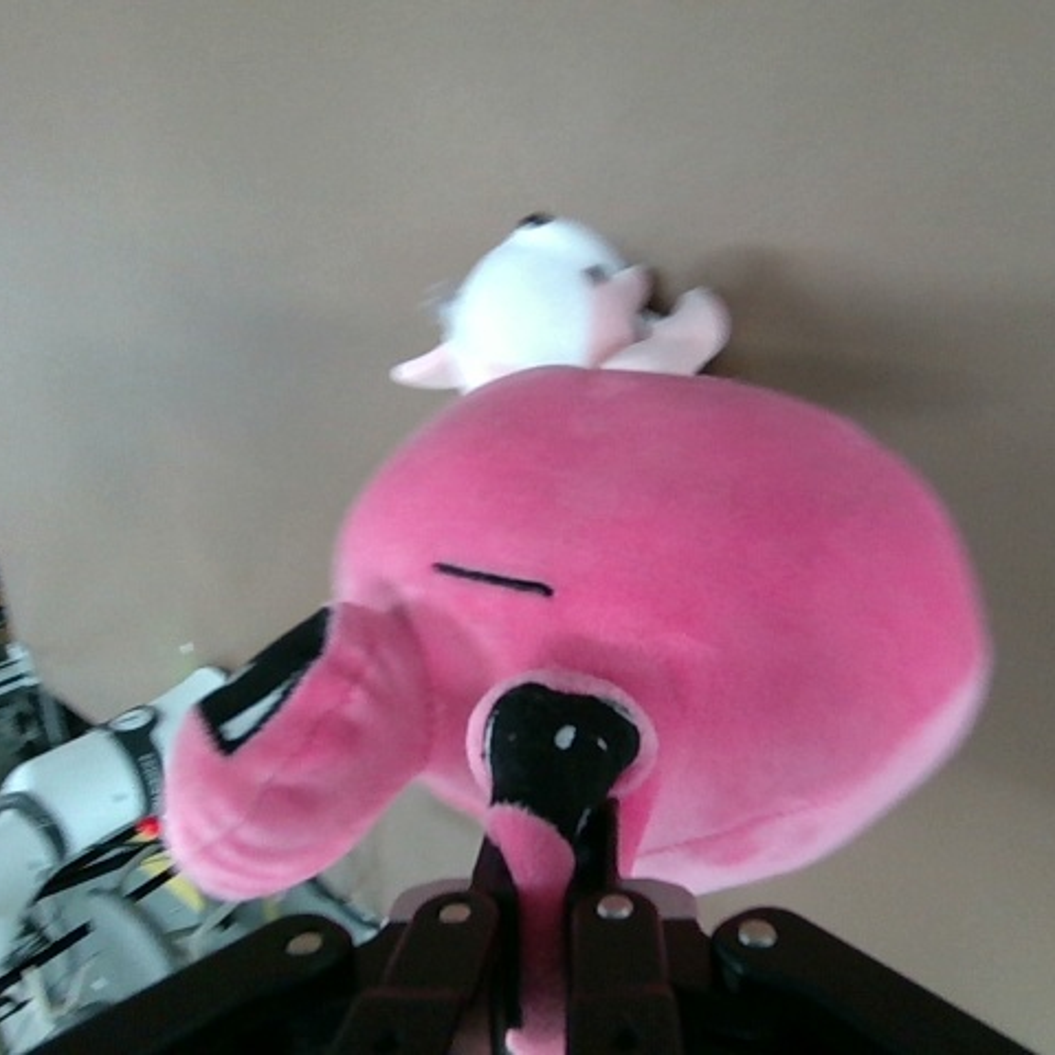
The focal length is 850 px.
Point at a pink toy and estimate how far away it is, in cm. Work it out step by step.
Position in the image: (682, 581)
Edge pixels: (348, 516), (801, 865)
Size in pixels = √((801 − 348)² + (865 − 516)²) = 572 px
True size ≈ 13.4 cm
Distance = focal length × true size / size in pixels = 850 × 13.4 / 572 = 19.9 cm
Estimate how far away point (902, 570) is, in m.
0.201
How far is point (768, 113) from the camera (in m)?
0.492
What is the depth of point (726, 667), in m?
0.182
